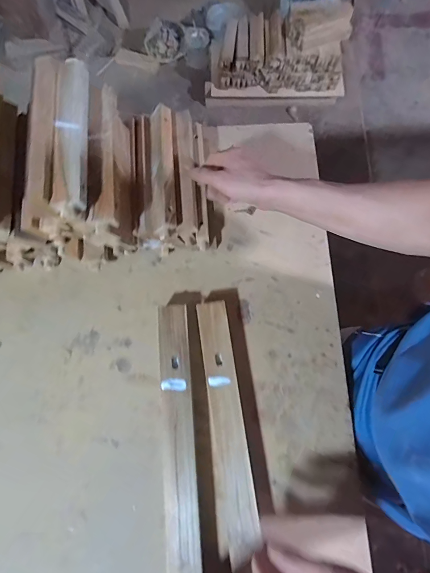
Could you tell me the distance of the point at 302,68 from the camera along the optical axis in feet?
4.638

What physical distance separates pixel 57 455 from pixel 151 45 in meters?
1.849

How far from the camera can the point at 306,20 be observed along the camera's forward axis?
1304 millimetres

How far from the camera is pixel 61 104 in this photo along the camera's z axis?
41.8 cm

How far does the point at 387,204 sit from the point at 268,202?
141mm

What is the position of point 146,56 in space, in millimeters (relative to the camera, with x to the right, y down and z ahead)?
(-354, -1189, 1648)

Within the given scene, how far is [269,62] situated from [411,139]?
2.727ft

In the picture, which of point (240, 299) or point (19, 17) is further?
point (19, 17)

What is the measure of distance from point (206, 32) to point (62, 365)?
5.590 feet

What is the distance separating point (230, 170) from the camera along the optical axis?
44.2 centimetres

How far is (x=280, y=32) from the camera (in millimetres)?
1366

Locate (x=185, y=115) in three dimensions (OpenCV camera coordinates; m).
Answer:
(-0.050, -0.292, 0.543)

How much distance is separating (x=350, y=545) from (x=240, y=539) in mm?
167

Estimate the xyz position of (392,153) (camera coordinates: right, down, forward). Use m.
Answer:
(0.915, -0.686, 1.648)

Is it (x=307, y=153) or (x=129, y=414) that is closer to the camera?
(x=129, y=414)

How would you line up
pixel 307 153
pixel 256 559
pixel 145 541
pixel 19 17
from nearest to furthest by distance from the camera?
pixel 256 559 → pixel 145 541 → pixel 307 153 → pixel 19 17

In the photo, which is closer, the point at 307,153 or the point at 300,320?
the point at 300,320

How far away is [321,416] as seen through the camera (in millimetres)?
501

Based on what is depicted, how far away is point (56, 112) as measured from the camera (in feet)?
1.356

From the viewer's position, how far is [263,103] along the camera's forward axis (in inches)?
62.62

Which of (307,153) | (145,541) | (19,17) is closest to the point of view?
(145,541)

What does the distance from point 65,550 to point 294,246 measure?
588 millimetres

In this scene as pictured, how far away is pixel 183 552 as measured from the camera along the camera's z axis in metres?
0.424
